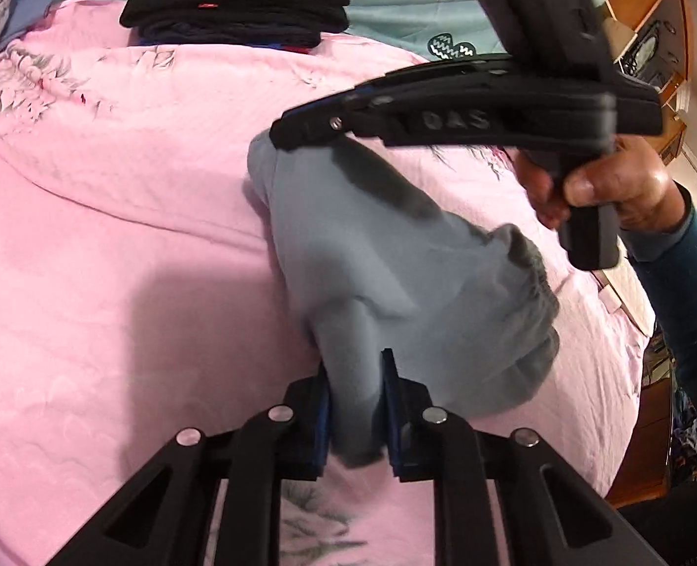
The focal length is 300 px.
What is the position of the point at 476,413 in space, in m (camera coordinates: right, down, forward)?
(0.081, 0.083, 0.167)

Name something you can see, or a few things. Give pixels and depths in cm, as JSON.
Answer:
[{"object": "pink bedspread", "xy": [109, 223], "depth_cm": 13.6}, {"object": "grey-blue pants", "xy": [383, 263], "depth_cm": 14.2}]

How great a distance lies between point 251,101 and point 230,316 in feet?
0.709

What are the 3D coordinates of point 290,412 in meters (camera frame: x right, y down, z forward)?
(-0.017, 0.038, 0.082)

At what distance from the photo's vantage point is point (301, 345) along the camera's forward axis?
0.155m

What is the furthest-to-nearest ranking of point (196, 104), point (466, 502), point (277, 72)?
point (277, 72) > point (196, 104) > point (466, 502)

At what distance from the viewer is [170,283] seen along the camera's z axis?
5.50 inches

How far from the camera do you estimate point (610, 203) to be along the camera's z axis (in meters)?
0.107

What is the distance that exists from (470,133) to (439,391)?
0.134 meters

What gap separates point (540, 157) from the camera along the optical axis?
0.362ft

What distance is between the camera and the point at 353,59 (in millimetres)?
361

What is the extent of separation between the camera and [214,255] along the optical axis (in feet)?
0.521

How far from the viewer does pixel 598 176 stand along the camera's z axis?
9.8 cm

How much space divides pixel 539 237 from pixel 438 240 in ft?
1.110

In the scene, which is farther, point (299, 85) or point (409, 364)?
point (299, 85)

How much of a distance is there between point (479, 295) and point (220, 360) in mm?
146

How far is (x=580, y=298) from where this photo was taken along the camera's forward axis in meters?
0.356

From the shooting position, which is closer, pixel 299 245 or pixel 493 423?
pixel 299 245
